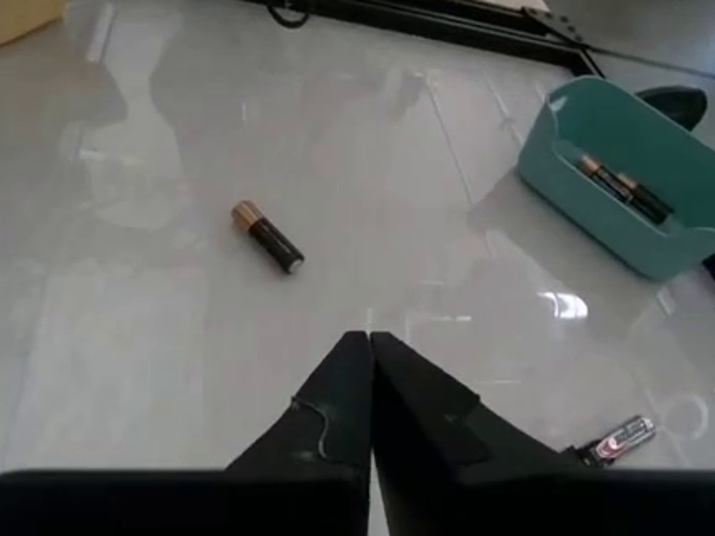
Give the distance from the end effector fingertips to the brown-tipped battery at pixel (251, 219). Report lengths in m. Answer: around 0.200 meters
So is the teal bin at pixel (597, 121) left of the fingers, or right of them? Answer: right
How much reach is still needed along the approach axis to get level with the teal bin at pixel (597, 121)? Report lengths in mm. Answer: around 348 millimeters
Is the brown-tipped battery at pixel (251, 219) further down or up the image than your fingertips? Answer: up
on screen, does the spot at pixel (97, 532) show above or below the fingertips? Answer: below
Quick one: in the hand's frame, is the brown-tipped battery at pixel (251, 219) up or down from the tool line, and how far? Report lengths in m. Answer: 0.027 meters down
